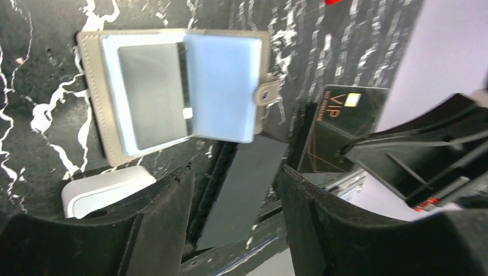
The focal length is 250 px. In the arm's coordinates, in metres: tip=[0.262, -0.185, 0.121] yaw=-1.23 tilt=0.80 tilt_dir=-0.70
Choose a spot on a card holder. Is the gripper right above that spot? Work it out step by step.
Card holder: at (182, 84)
Spot straight below the gripper: (160, 118)
Error right in the image ≈ 0.025 m
Error up in the image ≈ 0.025 m
Image right, in the arm's axes = (cos(yaw), sin(yaw)) = (cos(-1.23), sin(-1.23)) = (0.334, -0.942)
Image up, in the arm's axes = (-sin(yaw), cos(yaw)) = (0.942, 0.334)
Move = error right × image right + error up × image up = 0.025 × (0.334, -0.942) + 0.025 × (0.942, 0.334) = (0.032, -0.015) m
Target = tip + move = (0.262, -0.185) + (0.032, -0.015) = (0.294, -0.200) m
Length of the move = √(0.032² + (-0.015)²) = 0.035 m
Lined up (within 0.02 m)? 0.035 ≥ 0.02, so no
